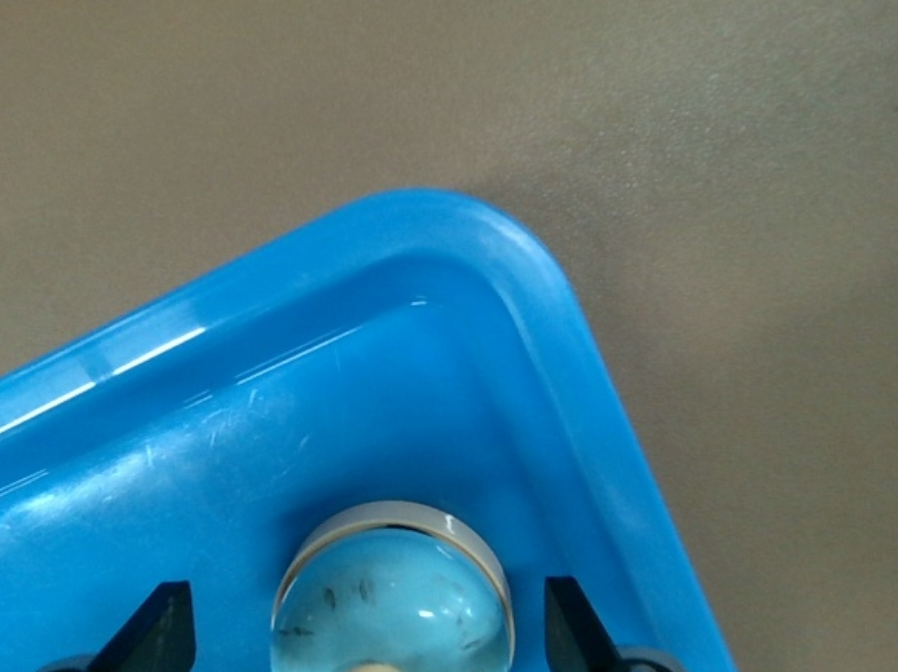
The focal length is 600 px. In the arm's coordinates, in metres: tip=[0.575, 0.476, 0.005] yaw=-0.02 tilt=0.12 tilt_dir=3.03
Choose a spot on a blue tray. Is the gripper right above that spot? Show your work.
Blue tray: pixel (530, 293)
Going straight down, the gripper lands at: (368, 589)
Gap right in the image ≈ 0.040 m
Gap up in the image ≈ 0.080 m
Image right, in the arm's axes = (cos(yaw), sin(yaw)) = (cos(-0.02), sin(-0.02)) = (1.000, -0.020)
Image up, in the arm's axes = (-sin(yaw), cos(yaw)) = (0.020, 1.000)
Move = gap right · image right + gap up · image up = 0.040 · (1.000, -0.020) + 0.080 · (0.020, 1.000) = (0.042, 0.079) m
Target = tip + move = (0.575, 0.476) + (0.042, 0.079) = (0.617, 0.555) m
Length of the move = √(0.042² + 0.079²) = 0.089 m
Lined up (within 0.02 m)? 0.089 ≥ 0.02, so no
